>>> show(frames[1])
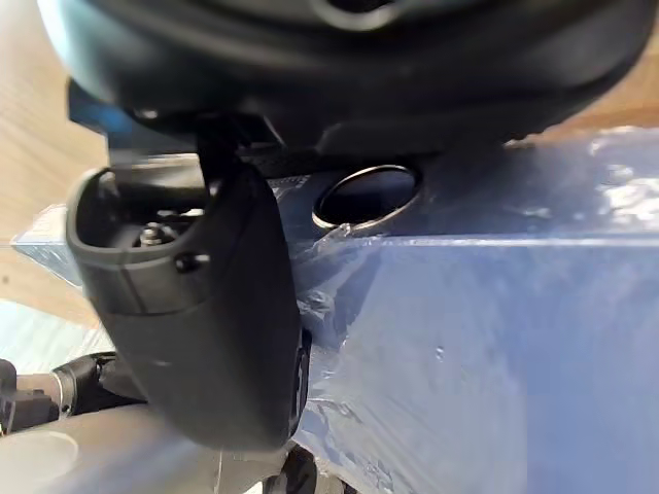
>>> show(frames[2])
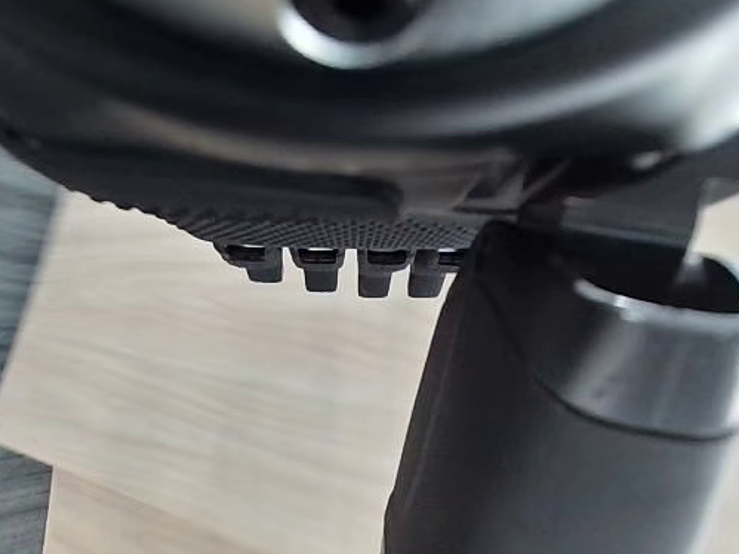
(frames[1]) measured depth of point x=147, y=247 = 4.8 centimetres
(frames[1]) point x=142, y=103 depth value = 4.7 centimetres
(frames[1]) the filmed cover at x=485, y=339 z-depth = 7.5 centimetres
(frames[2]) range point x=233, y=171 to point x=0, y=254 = 72.9 centimetres
